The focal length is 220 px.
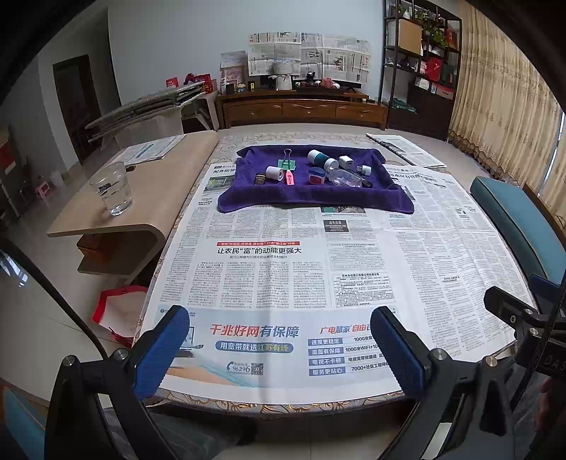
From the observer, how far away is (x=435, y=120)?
188.0cm

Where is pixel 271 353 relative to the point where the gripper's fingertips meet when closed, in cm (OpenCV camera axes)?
(-1.0, 9.0, 10.2)

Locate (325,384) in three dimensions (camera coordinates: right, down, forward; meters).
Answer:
(0.051, 0.154, 0.204)

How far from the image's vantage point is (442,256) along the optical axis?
31.6 cm

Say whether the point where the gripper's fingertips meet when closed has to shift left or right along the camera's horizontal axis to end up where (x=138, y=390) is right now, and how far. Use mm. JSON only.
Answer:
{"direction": "left", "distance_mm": 48}

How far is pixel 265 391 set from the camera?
201 millimetres

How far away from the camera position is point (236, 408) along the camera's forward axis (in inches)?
7.36

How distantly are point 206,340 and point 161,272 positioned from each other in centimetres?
14.2

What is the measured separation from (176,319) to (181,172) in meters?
0.458

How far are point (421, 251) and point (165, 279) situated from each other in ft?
1.414

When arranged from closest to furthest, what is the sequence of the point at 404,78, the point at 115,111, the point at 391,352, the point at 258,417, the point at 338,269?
the point at 391,352 → the point at 258,417 → the point at 338,269 → the point at 115,111 → the point at 404,78

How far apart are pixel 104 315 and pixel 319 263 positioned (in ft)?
1.948

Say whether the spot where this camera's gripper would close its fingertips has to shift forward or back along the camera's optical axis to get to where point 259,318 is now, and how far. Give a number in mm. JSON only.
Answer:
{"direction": "forward", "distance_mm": 133}

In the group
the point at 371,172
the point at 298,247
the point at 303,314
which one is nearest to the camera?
the point at 303,314

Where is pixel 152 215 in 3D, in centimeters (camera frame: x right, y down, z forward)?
(-23.4, -5.6, 34.7)

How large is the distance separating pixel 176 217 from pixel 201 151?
0.257 m

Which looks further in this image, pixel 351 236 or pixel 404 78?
pixel 404 78

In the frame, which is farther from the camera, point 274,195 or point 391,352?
point 274,195

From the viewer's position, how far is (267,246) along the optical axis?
34.3 cm

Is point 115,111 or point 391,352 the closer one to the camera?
point 391,352

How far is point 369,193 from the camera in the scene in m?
0.384

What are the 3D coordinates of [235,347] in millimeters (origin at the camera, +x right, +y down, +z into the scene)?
(-53, 121, 237)

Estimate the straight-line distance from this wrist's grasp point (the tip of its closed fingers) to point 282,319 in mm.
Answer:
143

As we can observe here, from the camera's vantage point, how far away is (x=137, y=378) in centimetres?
5.3

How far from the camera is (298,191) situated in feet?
1.285

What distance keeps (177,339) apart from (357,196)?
0.385 meters

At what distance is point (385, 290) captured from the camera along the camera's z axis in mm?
280
